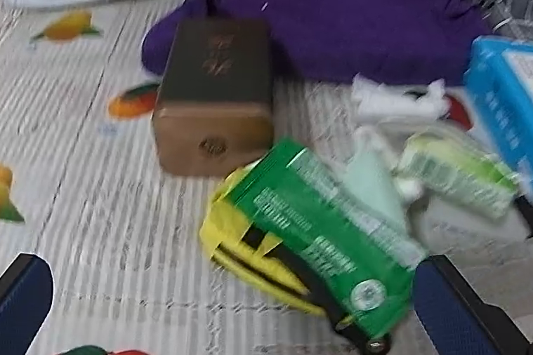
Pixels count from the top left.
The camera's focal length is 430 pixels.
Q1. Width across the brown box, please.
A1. 7.5 cm

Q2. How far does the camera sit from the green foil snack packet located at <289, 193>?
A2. 25.1 cm

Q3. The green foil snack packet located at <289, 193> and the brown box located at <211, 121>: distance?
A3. 6.9 cm

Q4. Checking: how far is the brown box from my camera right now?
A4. 27.6 cm

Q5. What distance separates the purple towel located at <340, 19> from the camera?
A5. 46.7 cm

